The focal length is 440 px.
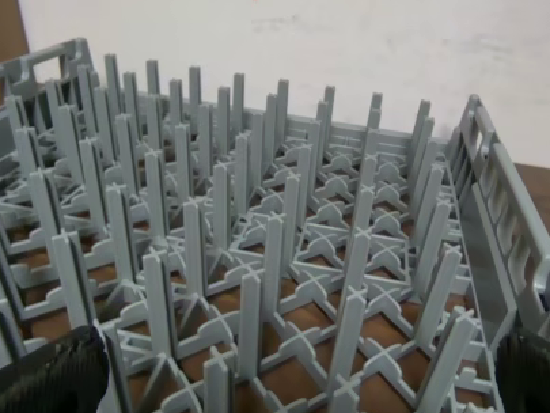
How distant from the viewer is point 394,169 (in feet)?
1.59

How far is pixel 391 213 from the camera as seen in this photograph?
40.3 cm

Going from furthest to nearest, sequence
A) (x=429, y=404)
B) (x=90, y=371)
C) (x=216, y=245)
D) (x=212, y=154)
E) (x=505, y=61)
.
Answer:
(x=505, y=61) > (x=212, y=154) > (x=216, y=245) > (x=429, y=404) > (x=90, y=371)

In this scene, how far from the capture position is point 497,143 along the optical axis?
0.36 metres

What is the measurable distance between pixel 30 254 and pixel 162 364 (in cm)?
16.7

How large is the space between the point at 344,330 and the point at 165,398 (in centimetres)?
11.0

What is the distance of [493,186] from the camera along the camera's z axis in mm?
349

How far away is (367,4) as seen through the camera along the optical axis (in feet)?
1.70

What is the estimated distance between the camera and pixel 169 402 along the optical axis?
0.24 metres

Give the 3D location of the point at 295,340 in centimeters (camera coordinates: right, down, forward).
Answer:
(1.3, 8.3, 27.4)

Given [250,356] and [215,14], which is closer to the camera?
[250,356]

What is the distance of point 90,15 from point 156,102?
20.4 centimetres

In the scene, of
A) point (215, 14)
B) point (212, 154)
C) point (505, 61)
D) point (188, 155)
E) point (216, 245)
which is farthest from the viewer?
point (215, 14)

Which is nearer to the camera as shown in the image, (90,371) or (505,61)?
(90,371)

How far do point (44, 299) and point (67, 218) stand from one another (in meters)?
0.08

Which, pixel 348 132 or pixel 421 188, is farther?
pixel 348 132

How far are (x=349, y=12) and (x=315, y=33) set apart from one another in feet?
0.16

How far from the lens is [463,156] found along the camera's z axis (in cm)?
44.1

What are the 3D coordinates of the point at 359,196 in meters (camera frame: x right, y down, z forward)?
(0.071, -0.009, 0.366)

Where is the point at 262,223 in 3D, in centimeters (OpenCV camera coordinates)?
(-1.0, 1.5, 38.8)

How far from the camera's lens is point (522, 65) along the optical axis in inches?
19.91

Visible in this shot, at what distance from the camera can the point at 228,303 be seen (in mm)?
317

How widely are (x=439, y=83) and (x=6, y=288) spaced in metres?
0.50
